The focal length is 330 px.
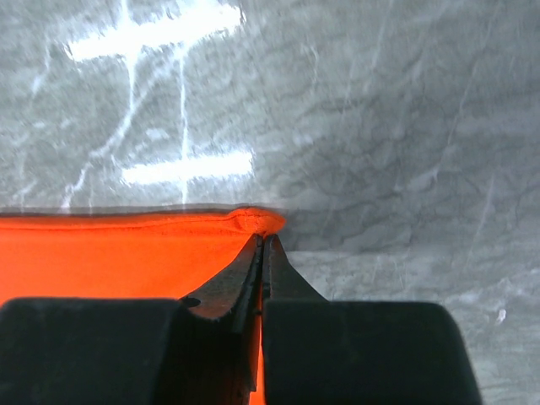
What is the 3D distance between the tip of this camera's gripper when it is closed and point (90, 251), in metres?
0.091

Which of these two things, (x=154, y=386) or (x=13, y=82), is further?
(x=13, y=82)

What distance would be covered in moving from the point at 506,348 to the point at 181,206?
174mm

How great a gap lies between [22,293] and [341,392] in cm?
22.6

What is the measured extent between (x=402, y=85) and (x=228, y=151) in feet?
0.224

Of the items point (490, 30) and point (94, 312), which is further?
point (490, 30)

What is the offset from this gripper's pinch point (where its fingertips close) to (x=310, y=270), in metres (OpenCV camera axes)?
(0.021, 0.014, 0.007)

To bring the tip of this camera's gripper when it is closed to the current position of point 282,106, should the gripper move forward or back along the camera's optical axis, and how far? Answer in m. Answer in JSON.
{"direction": "back", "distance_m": 0.028}

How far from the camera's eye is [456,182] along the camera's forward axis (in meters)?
0.126

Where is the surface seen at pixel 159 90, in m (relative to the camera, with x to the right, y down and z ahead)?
(-0.044, -0.041, 0.124)

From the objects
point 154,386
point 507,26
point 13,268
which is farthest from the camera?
point 13,268

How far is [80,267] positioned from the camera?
174 millimetres

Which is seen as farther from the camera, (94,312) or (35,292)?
(35,292)

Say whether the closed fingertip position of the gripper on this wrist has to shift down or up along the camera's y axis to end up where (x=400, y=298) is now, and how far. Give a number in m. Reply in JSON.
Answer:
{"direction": "down", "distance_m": 0.028}

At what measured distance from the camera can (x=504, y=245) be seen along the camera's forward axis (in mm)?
137

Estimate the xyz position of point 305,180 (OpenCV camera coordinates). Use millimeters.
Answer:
(11, -8, 135)

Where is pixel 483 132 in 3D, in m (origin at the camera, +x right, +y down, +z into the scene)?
(0.073, -0.024, 0.116)

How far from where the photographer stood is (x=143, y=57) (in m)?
0.119

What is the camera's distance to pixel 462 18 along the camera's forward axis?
3.97 inches

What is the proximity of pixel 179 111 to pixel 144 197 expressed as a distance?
45 millimetres

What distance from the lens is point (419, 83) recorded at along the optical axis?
0.366 feet

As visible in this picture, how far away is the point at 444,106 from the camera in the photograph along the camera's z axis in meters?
0.114

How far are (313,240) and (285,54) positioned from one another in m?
0.078

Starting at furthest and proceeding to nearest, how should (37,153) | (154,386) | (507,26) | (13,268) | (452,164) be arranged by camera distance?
(13,268) → (37,153) → (452,164) → (507,26) → (154,386)

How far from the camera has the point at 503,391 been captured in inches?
7.11

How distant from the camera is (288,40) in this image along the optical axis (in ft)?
0.362

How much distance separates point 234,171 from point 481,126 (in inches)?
3.64
